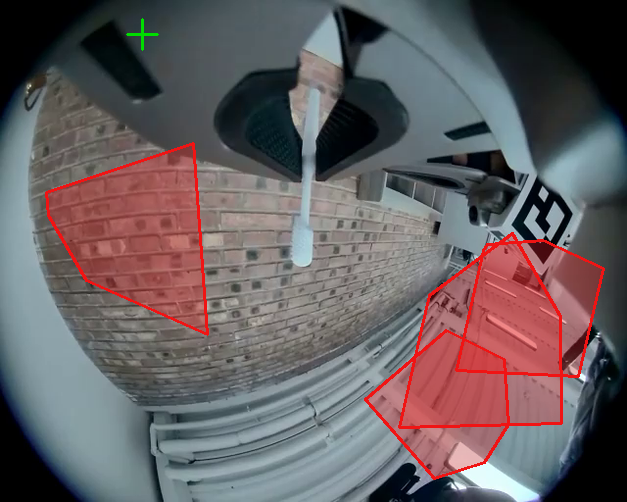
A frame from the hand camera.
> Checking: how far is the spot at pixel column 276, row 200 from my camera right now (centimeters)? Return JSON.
{"result_cm": 46.2}
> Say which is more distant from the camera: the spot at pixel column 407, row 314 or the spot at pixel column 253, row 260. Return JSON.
{"result": "spot at pixel column 407, row 314"}
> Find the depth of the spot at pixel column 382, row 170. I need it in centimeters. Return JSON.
{"result_cm": 48.8}
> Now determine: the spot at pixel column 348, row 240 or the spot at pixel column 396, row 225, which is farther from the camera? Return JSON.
{"result": "spot at pixel column 396, row 225"}
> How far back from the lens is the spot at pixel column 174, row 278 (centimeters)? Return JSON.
{"result_cm": 37.2}
